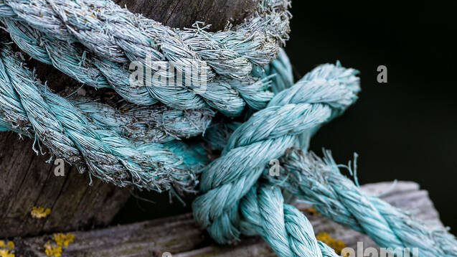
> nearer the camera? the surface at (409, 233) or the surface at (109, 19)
the surface at (109, 19)
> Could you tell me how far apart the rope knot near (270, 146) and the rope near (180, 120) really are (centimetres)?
3.3 centimeters
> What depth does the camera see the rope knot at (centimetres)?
37.1 centimeters
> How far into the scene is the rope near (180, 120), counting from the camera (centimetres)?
36.2 centimeters
